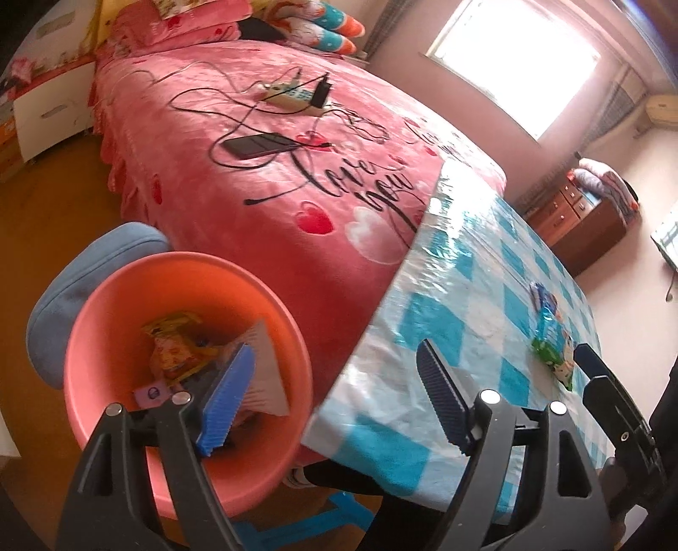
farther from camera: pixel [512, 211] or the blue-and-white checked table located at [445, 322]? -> Pixel [512, 211] sits farther back.
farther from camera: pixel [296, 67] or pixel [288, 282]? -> Pixel [296, 67] sits farther back.
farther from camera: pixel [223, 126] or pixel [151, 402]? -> Pixel [223, 126] sits farther back.
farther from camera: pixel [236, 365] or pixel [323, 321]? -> Pixel [323, 321] sits farther back.
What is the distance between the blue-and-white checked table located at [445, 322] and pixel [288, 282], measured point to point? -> Straight line: 174 millimetres.
